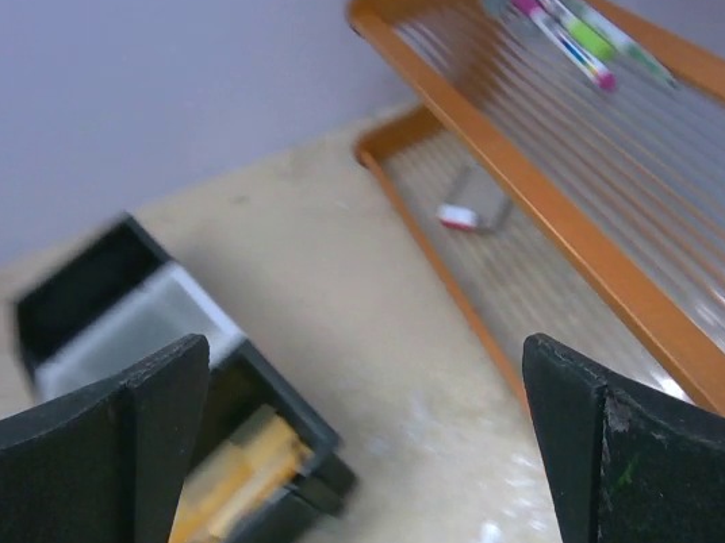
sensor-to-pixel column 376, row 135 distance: 566 millimetres.
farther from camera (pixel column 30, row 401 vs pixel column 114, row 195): Pixel column 114, row 195.
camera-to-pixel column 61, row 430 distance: 82 millimetres.
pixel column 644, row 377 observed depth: 356 millimetres.
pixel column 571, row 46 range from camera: 350 millimetres.
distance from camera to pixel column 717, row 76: 285 millimetres.
